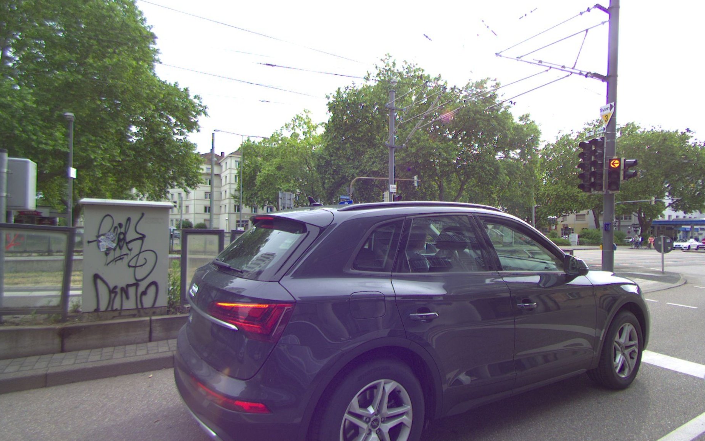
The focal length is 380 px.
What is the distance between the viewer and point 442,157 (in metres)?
36.4

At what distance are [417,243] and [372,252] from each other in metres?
1.34

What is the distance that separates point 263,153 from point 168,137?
34217mm

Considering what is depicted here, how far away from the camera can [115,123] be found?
83.5 feet

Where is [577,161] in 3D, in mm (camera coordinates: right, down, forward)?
(6070, -1530, 10130)

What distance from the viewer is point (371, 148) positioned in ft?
145

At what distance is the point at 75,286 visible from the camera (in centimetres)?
390

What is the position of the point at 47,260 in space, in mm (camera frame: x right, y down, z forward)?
(-8507, 1080, 10627)

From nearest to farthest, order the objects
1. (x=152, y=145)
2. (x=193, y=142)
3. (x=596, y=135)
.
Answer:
(x=596, y=135)
(x=152, y=145)
(x=193, y=142)

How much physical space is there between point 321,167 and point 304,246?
43348mm

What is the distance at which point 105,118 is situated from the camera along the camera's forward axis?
979 inches

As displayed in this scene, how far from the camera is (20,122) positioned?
70.1 ft

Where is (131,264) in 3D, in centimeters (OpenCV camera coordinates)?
(-241, 46, 416)

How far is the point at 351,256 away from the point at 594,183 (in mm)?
9694

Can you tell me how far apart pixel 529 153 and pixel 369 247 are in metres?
43.1

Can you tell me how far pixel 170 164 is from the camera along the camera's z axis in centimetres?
3110

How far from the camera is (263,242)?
3077mm

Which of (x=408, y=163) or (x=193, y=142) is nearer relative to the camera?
(x=193, y=142)

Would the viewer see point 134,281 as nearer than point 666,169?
Yes

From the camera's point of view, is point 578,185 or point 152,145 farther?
point 152,145

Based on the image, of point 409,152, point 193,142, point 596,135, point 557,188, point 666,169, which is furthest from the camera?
point 557,188

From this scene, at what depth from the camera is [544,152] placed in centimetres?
7575

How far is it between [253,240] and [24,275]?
9641 mm
